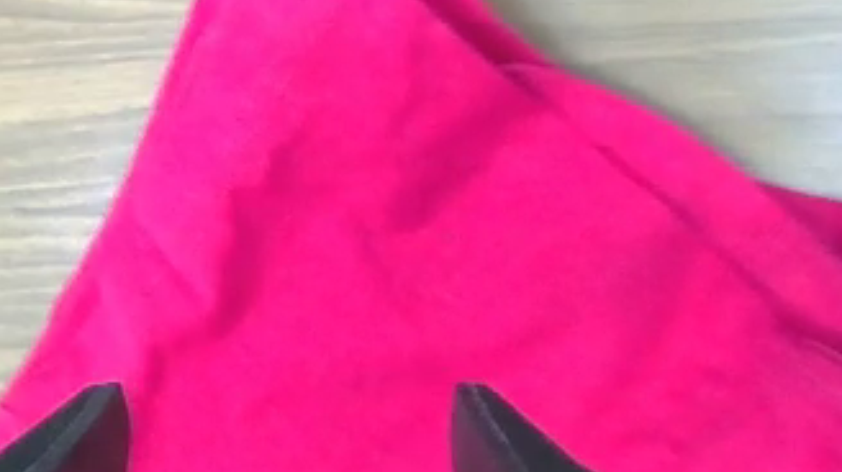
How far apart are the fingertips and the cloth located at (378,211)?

0.131 m

